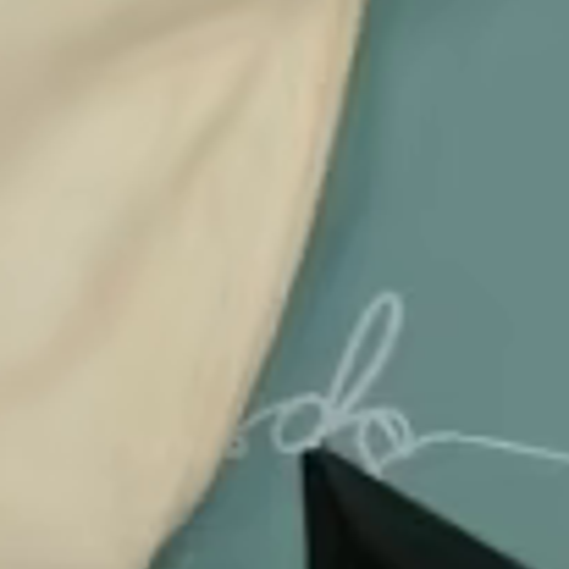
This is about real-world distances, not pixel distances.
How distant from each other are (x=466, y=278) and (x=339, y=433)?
0.045m

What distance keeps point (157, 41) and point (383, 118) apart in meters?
0.048

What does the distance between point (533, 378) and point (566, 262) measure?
0.083 feet

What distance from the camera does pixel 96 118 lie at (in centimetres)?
26.4

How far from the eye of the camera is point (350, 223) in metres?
0.253

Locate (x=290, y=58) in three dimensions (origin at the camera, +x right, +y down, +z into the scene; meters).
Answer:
(0.001, -0.044, 0.244)

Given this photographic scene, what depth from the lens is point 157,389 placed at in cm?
28.1

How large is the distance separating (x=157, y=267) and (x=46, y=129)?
0.038 m

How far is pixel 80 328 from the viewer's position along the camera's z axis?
28.3cm

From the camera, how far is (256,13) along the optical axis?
243 mm

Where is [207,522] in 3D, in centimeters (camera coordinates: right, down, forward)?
(-1.8, 5.5, 29.5)

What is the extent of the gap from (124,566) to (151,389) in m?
0.051

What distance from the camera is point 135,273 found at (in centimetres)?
27.4

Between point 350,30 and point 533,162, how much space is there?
0.041 meters

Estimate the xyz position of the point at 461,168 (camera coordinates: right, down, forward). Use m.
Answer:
(0.032, -0.022, 0.241)

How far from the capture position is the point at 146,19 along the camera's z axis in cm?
25.0

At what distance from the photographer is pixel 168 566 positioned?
1.002 feet

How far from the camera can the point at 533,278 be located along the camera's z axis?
24.4 centimetres
